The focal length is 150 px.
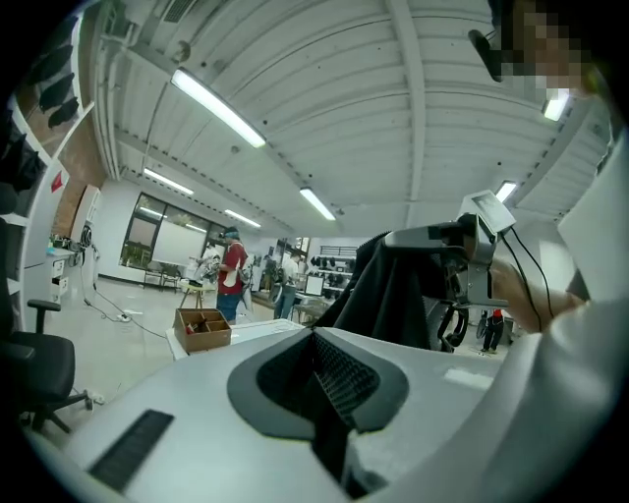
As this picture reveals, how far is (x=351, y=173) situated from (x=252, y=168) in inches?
72.42

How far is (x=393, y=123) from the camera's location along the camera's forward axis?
125.6 centimetres

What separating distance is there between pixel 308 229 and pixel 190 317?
4.775 metres

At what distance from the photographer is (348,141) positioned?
1692mm

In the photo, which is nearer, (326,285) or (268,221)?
(326,285)

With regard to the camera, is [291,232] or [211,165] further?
[291,232]

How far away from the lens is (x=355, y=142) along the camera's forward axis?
5.527 feet

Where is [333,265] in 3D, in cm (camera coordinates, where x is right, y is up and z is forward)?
(55.9, -34.9, 401.7)

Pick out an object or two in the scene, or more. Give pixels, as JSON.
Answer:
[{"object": "hanging garment", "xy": [393, 296]}]

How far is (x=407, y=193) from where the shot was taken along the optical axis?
2.418m

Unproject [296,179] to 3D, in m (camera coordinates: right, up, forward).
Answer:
(-0.305, 1.338, 2.519)

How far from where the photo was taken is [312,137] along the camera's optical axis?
1.708 metres

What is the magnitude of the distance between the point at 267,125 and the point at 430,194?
2.927 m

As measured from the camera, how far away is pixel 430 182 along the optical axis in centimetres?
196.4

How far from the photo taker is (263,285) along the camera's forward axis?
5932 millimetres

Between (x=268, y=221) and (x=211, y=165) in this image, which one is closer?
(x=211, y=165)

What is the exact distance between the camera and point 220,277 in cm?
172.2

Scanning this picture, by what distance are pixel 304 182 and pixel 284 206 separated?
137.6 cm
